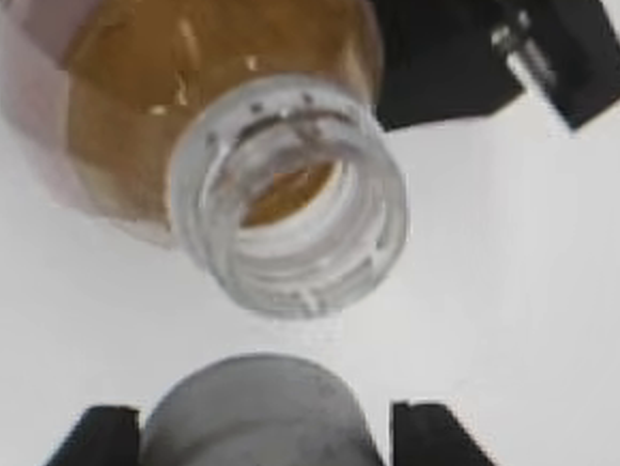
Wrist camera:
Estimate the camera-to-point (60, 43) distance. Approximately 0.158 m
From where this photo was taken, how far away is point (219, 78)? Approximately 0.150 m
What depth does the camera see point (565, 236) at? Approximately 0.447 m
